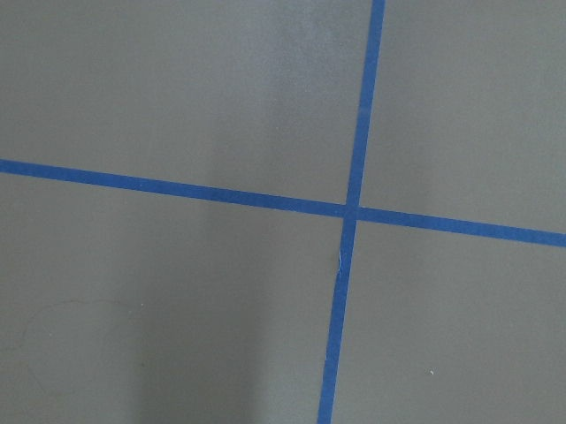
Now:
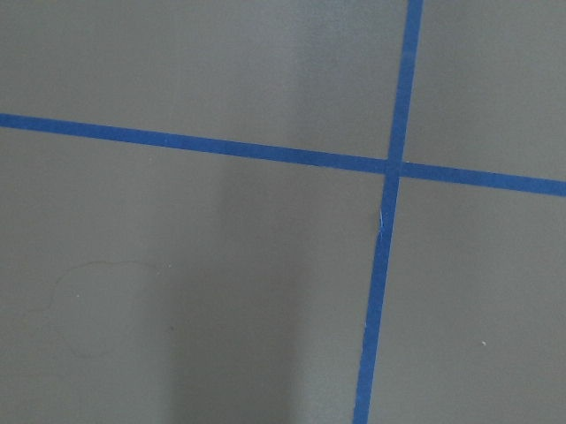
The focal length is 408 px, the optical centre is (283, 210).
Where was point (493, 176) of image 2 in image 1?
[439, 220]
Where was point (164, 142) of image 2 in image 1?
[139, 186]
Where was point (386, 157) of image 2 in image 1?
[344, 202]
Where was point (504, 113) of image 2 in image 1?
[447, 165]
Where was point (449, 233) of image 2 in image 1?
[401, 272]
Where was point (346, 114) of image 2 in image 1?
[308, 163]
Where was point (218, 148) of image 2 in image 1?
[191, 192]
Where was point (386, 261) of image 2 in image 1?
[345, 297]
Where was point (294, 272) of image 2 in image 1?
[260, 308]
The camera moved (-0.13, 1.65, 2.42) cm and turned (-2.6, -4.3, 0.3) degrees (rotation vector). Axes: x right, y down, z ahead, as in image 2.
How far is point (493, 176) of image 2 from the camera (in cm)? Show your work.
In image 1: (439, 220)
Lens distortion: small
Without the rotation = (439, 220) rotated by (2.6, 4.3, -0.3) degrees = (475, 201)
Parallax in y = 201 - 176 = 25 px
Pixels from centre = 201 - 210 = -9 px
Depth = (focal length * move down - pixels from centre * move ahead) / parallax = (408 * 1.65 - (-9) * 2.42) / 25 = (673.2 - (-21.78)) / 25 = 694.98 / 25 = 27.8 cm
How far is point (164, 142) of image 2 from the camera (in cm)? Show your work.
In image 1: (139, 186)
Lens distortion: small
Without the rotation = (139, 186) rotated by (2.6, 4.3, -0.3) degrees = (172, 169)
Parallax in y = 169 - 142 = 27 px
Pixels from centre = 169 - 210 = -41 px
Depth = (focal length * move down - pixels from centre * move ahead) / parallax = (408 * 1.65 - (-41) * 2.42) / 27 = (673.2 - (-99.22)) / 27 = 772.42 / 27 = 28.6 cm
